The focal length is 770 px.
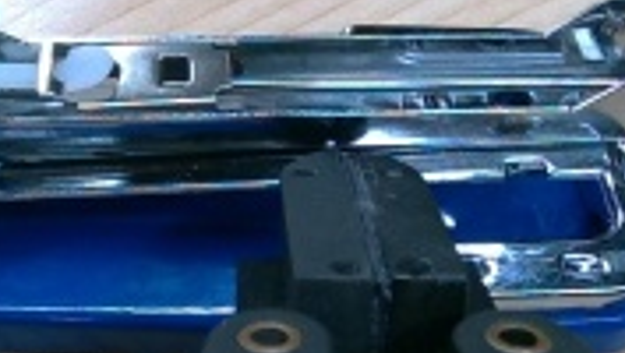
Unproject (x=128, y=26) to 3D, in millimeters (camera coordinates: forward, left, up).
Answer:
(151, 36, 30)

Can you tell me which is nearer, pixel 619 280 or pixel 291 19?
pixel 619 280

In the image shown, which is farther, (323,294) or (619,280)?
(619,280)

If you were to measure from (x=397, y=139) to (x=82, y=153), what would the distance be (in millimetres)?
43

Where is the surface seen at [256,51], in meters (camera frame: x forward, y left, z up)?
(0.107, 0.008, 0.017)

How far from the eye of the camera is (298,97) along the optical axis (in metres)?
0.103

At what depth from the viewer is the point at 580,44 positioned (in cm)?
11.4

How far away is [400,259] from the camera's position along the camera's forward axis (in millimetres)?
77

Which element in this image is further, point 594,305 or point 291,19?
point 291,19

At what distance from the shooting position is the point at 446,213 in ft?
0.367

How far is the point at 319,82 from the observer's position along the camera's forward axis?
103mm

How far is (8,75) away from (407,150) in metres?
0.055

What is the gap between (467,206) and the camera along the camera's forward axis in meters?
0.117

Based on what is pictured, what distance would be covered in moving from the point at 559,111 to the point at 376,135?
2.8cm

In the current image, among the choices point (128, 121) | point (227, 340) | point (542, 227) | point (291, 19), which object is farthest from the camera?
point (291, 19)

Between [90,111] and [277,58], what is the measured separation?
27mm

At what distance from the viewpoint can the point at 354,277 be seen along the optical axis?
75 millimetres

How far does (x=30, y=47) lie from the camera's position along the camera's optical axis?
0.102 meters

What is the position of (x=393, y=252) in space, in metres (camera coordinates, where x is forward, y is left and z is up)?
(0.078, -0.008, -0.008)

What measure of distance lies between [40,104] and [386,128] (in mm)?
46

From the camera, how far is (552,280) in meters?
0.112

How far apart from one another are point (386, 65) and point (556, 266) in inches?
1.50

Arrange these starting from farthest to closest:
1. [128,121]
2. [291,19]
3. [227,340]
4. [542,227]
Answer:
[291,19] > [542,227] > [128,121] > [227,340]
